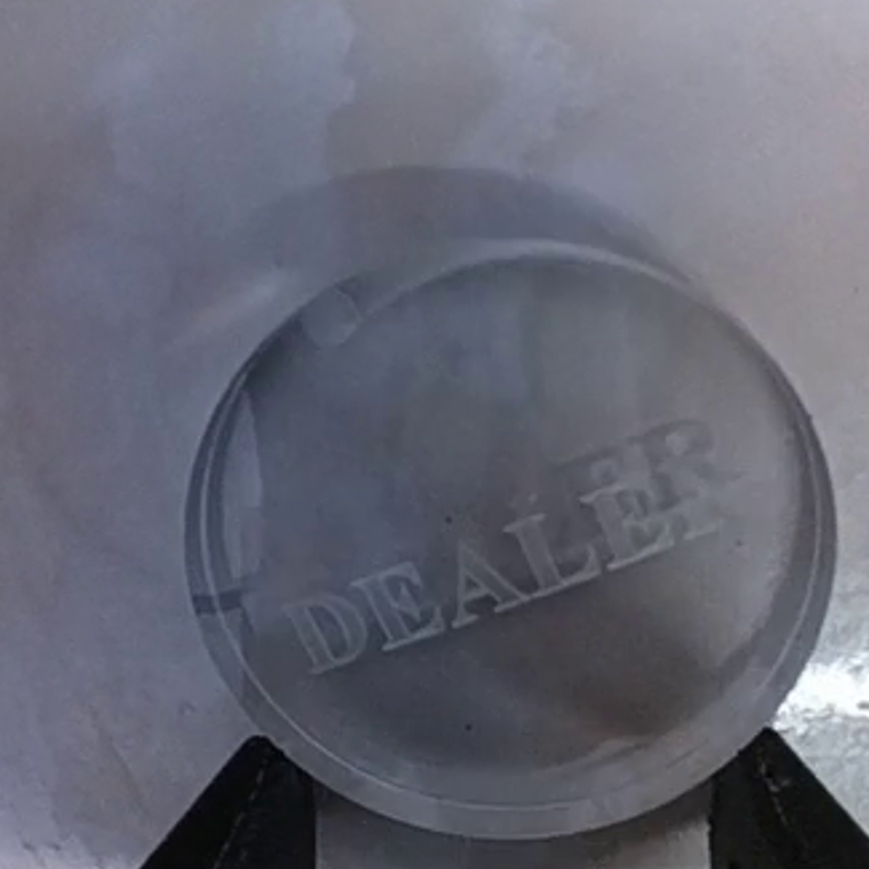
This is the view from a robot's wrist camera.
end effector tip to the DEALER button distance (cm) ... 3
